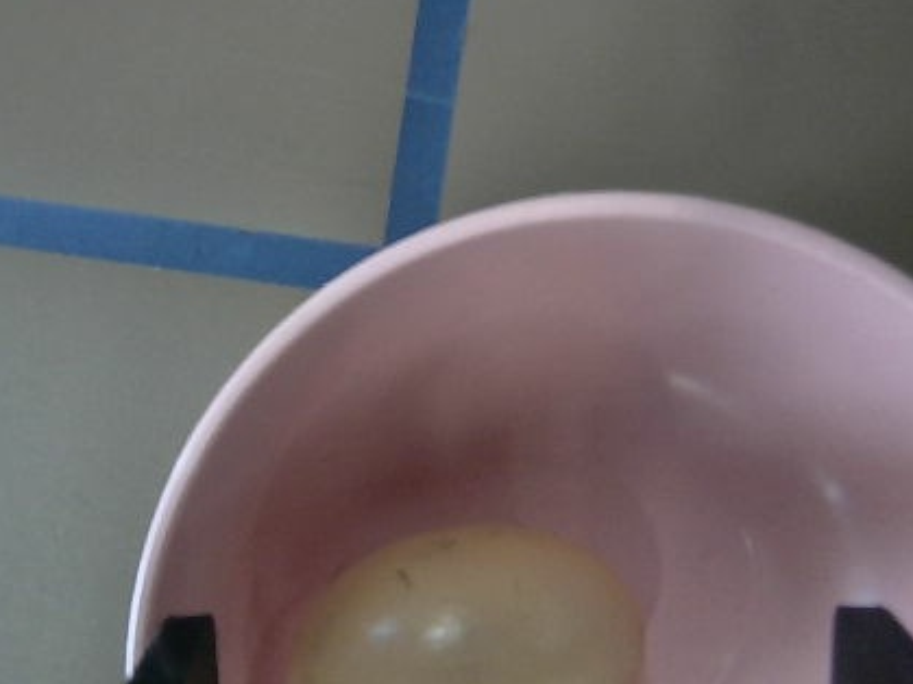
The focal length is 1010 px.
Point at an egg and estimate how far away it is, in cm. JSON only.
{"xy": [467, 661], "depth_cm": 16.0}
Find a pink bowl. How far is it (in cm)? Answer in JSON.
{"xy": [696, 388], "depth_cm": 17.9}
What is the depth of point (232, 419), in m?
0.148
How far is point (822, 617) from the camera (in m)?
0.181
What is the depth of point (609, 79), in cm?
19.6
